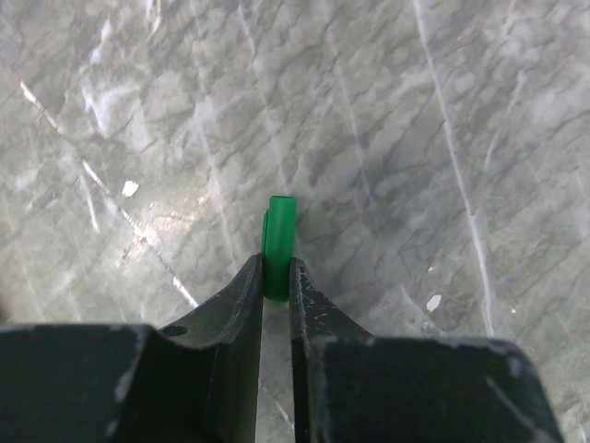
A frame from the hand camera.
What is the distance between the camera and point (310, 87) in millimeters?
154 mm
what is distance of point (81, 191) to the camera
Answer in millimeters.
152 mm
How far into the scene is point (240, 205), counting from the camera in millimeters?
156 mm
Does point (286, 126) fall at a range of less than 90 mm from the camera? (yes/no)
no
What depth does the camera see point (146, 183) at in millimeters?
153 mm
